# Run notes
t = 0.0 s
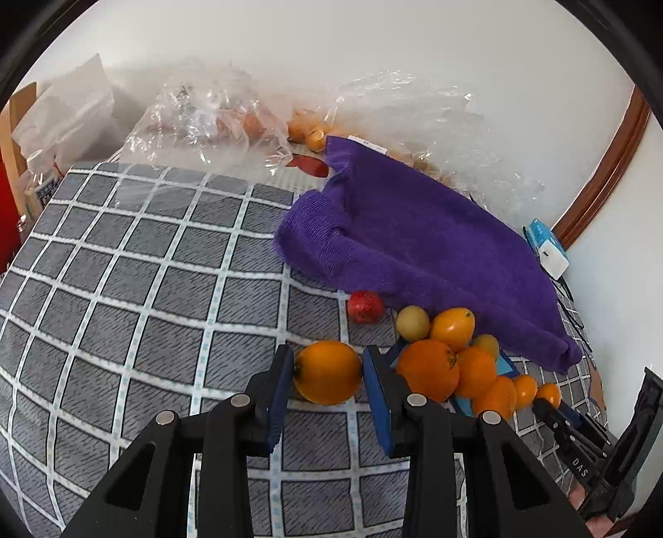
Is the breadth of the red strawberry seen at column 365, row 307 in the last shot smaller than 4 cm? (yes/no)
yes
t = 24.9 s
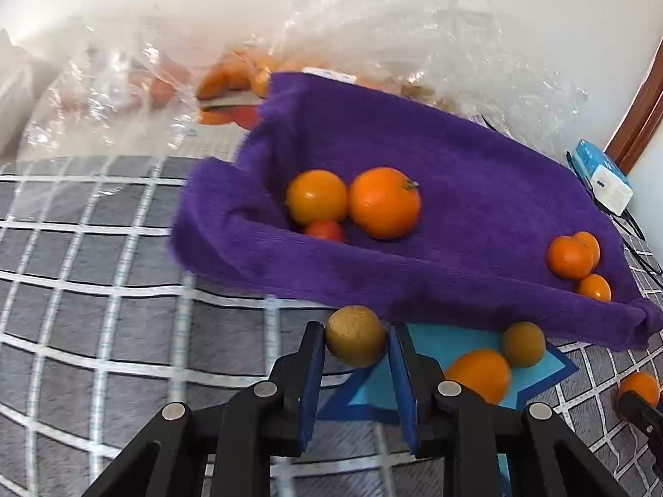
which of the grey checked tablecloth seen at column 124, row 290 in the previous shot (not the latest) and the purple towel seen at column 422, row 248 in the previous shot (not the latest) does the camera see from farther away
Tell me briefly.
The purple towel is deeper.
